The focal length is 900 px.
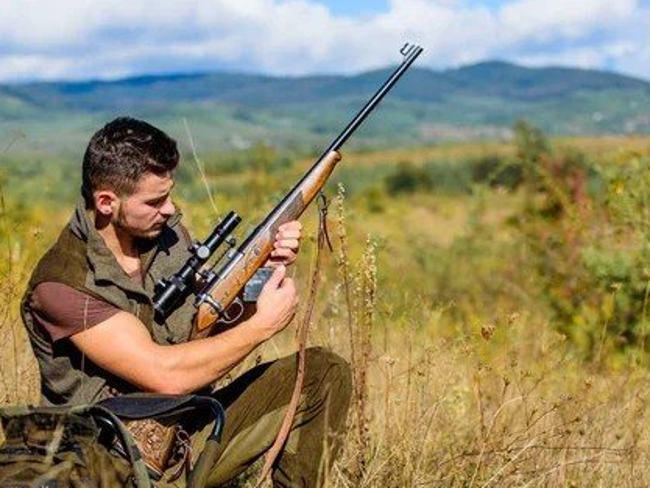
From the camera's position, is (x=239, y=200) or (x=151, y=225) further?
(x=239, y=200)

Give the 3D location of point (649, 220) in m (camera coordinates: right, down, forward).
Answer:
(2.57, -0.19, 7.05)

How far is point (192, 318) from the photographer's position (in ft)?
11.5

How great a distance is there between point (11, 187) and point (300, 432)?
78.4ft

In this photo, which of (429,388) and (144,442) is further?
(429,388)

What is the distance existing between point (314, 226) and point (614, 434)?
2.84m

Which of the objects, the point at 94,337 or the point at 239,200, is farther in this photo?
the point at 239,200

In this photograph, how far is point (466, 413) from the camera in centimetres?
468

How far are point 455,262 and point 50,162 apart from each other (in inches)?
2238

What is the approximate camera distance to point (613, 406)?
488 centimetres

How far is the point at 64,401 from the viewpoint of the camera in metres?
3.28

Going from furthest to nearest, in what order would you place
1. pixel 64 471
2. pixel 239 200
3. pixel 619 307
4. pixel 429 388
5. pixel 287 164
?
pixel 287 164, pixel 239 200, pixel 619 307, pixel 429 388, pixel 64 471

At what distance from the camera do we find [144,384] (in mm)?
3093

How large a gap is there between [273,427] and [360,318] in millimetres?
758

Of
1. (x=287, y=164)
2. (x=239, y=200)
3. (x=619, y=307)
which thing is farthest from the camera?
(x=287, y=164)

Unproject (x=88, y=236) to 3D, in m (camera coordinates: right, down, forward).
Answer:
(-0.85, -0.03, 3.25)

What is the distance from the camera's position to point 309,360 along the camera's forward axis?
3550 millimetres

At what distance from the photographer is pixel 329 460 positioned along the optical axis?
140 inches

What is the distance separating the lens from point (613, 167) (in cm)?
835

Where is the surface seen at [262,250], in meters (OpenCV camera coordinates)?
(-0.25, 0.02, 3.59)

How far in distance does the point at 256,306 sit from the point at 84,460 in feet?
3.61

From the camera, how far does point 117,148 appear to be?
129 inches

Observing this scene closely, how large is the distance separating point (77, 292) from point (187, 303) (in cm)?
56
